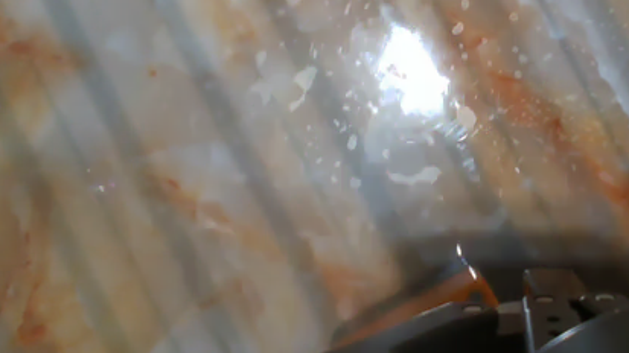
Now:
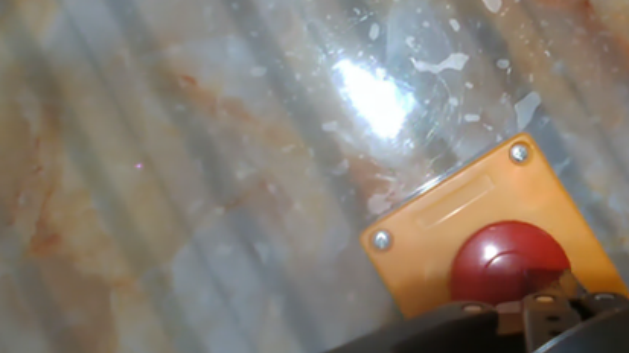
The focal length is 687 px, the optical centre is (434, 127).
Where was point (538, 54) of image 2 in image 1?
[508, 170]
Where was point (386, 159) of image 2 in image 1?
[357, 266]
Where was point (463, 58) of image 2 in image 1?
[436, 172]
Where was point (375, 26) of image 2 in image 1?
[353, 138]
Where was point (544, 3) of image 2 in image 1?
[516, 122]
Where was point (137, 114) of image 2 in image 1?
[122, 215]
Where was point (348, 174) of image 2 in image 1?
[320, 279]
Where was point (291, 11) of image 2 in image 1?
[273, 120]
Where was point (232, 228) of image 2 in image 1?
[207, 328]
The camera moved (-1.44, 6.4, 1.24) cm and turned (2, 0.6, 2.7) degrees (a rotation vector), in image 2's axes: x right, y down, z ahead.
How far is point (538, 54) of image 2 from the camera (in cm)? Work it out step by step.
In image 1: (508, 170)
Lens distortion: small
Without the rotation = (508, 170) rotated by (-2, -0.6, -2.7) degrees = (503, 191)
Disparity in y = 191 - 54 = 137 px
Pixels from centre = 191 - 127 = 64 px
Depth = (focal length · move down - pixels from centre · move ahead) / disparity = (687 · 6.4 - 64 · 1.24) / 137 = (4396.8 - 79.36) / 137 = 4317.44 / 137 = 31.5 cm
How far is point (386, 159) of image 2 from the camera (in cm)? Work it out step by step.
In image 1: (357, 266)
Lens distortion: small
Without the rotation = (357, 266) rotated by (-2, -0.6, -2.7) degrees = (356, 295)
Disparity in y = 295 - 159 = 136 px
Pixels from centre = 295 - 127 = 168 px
Depth = (focal length · move down - pixels from centre · move ahead) / disparity = (687 · 6.4 - 168 · 1.24) / 136 = (4396.8 - 208.32) / 136 = 4188.48 / 136 = 30.8 cm
